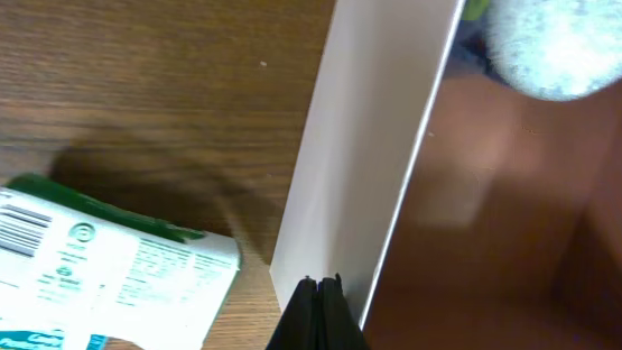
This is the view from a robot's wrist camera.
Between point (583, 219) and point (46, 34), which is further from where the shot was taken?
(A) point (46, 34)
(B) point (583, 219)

B

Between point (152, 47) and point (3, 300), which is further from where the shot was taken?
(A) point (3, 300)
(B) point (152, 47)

B

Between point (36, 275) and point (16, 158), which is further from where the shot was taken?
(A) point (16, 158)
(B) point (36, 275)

A

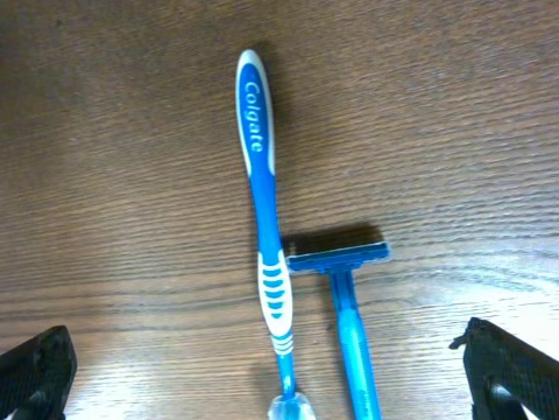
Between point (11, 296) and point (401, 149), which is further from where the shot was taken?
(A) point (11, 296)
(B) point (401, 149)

A

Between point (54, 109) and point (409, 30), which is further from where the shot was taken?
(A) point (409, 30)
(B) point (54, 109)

B

